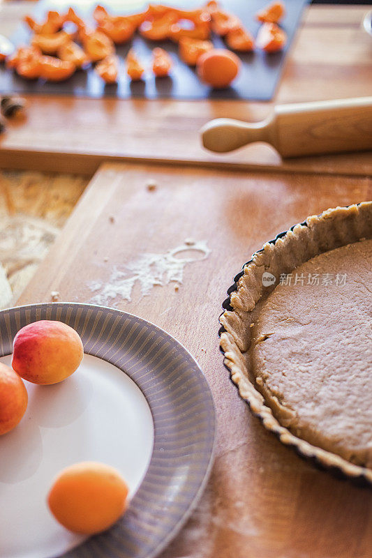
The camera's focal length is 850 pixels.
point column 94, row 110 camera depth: 1070 millimeters
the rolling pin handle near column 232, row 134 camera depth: 892 millimeters
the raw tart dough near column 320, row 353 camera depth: 648 millimeters
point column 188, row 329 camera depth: 730 millimeters
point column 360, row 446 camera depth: 582 millimeters
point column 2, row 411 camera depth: 617 millimeters
